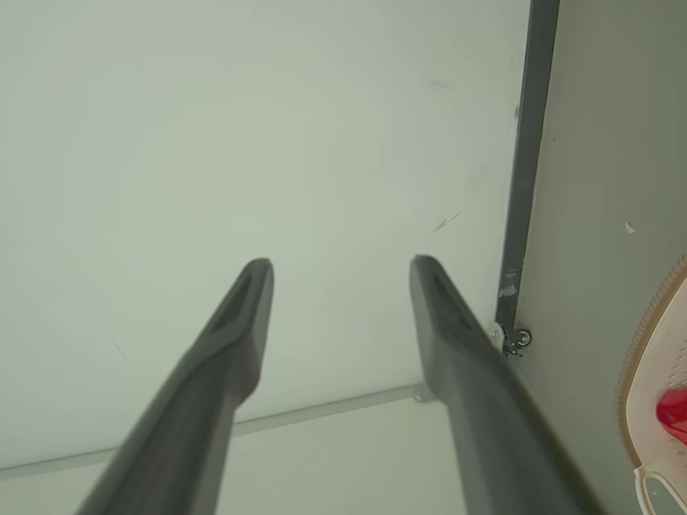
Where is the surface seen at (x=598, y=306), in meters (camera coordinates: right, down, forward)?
(0.361, 0.069, 0.650)

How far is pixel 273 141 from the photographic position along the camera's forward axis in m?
0.687

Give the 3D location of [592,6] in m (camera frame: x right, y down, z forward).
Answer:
(0.294, -0.297, 0.531)

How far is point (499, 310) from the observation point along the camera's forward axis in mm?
932

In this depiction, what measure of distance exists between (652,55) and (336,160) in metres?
0.413

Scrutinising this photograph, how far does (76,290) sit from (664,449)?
2.667 ft

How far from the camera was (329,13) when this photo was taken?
59.5 cm

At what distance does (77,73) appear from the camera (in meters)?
0.553

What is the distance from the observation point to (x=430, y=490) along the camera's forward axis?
0.840 m

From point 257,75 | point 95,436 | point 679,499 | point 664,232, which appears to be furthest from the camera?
point 95,436

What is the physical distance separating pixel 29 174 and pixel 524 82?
29.46 inches

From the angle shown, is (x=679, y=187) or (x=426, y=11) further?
(x=426, y=11)

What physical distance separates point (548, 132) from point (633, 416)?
0.405 m

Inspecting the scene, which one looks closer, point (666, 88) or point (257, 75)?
point (666, 88)

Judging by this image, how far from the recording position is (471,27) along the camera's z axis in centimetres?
66.0

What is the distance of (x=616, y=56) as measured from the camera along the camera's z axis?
0.518 m

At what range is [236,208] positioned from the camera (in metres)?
0.740

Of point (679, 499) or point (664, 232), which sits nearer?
point (679, 499)

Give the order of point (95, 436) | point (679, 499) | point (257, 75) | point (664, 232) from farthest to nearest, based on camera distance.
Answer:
point (95, 436), point (257, 75), point (664, 232), point (679, 499)

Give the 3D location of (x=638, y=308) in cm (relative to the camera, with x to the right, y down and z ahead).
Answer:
(37.0, 6.4, 57.6)

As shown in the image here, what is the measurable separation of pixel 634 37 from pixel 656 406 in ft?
1.264

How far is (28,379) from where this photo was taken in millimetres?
743

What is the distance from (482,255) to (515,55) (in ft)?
1.150
